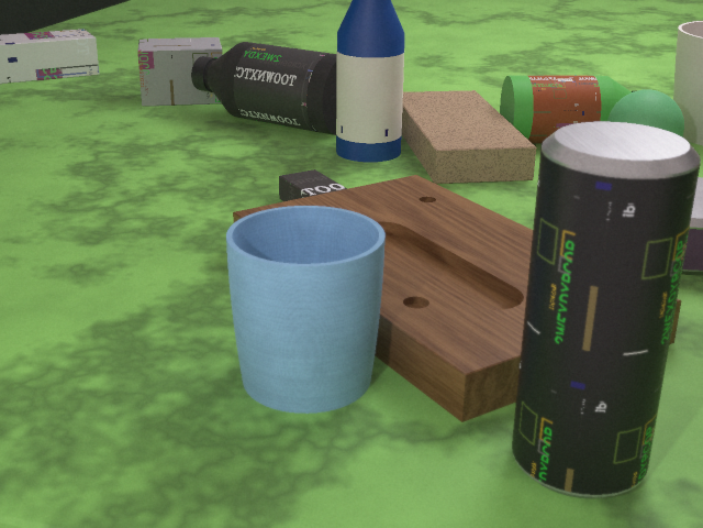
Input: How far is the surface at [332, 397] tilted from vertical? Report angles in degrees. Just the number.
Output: 7
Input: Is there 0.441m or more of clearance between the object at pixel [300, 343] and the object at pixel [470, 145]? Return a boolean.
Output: false
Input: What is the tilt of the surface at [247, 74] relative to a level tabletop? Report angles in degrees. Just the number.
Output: 64
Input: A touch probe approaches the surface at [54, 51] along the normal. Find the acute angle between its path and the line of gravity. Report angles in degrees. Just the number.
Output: 90
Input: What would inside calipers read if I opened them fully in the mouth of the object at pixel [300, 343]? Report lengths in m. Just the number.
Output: 0.063
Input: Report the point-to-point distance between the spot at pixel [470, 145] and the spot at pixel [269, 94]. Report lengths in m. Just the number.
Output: 0.188
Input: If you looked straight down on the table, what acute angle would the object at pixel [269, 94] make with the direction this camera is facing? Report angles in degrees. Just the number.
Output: 60
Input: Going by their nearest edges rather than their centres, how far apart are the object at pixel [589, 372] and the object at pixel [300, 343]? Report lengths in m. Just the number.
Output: 0.067
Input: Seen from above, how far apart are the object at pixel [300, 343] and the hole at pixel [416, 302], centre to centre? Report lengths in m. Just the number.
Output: 0.060
